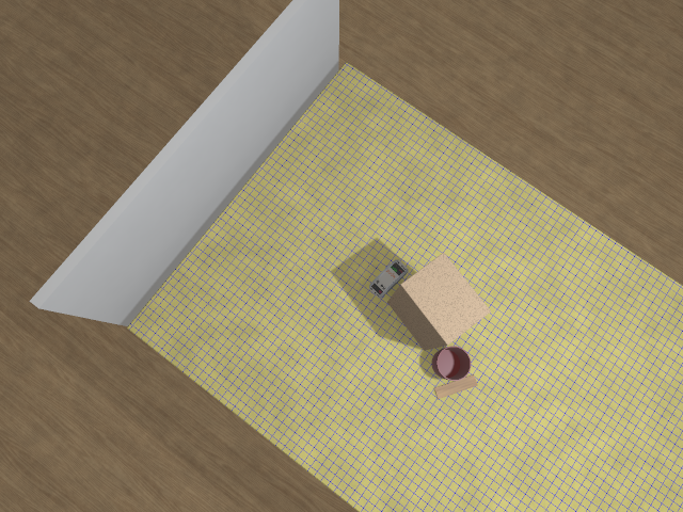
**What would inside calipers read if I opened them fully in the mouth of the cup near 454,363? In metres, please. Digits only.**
0.062

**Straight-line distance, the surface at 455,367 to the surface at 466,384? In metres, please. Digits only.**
0.041

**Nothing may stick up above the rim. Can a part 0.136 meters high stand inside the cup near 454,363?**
no

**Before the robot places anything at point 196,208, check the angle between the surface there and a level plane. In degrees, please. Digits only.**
90

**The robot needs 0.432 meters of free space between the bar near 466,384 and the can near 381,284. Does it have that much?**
no

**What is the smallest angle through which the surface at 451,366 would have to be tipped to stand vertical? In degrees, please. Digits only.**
89

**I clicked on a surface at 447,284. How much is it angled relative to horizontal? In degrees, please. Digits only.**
0

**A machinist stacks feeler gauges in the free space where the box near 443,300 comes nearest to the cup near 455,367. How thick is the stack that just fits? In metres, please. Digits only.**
0.016

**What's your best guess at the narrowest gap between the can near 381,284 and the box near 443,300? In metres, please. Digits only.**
0.014

